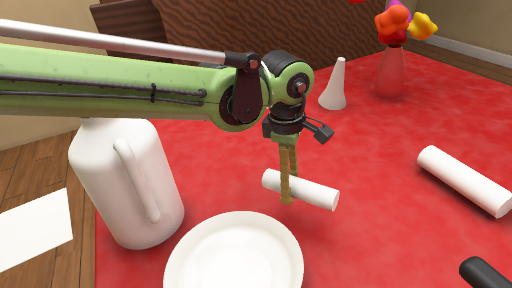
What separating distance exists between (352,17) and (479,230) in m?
1.63

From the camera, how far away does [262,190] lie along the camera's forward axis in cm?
79.3

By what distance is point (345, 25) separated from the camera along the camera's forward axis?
1.94 meters

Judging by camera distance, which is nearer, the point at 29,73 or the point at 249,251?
the point at 29,73

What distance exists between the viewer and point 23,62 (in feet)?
1.05

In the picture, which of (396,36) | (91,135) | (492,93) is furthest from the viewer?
(492,93)

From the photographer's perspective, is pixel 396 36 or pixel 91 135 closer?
pixel 91 135

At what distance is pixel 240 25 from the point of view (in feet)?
5.49

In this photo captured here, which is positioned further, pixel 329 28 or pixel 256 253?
pixel 329 28

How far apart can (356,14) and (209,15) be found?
0.95m

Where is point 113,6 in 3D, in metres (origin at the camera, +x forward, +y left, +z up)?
(1.645, 0.763, 0.737)

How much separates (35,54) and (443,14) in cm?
395.1

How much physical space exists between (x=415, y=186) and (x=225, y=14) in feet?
4.23

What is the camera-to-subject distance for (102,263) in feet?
2.18

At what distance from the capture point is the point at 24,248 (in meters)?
0.72

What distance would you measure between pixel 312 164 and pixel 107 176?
1.707ft

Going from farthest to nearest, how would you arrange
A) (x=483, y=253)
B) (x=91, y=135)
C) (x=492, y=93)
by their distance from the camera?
(x=492, y=93) > (x=483, y=253) > (x=91, y=135)

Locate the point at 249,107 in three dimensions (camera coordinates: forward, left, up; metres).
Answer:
(0.430, 0.009, 0.051)

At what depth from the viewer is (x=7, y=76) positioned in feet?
1.00

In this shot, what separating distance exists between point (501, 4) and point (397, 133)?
2849 mm

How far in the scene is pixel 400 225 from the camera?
0.66 meters

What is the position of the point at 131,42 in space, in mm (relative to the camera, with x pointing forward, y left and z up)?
(310, 126, 102)

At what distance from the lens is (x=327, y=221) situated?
691 mm
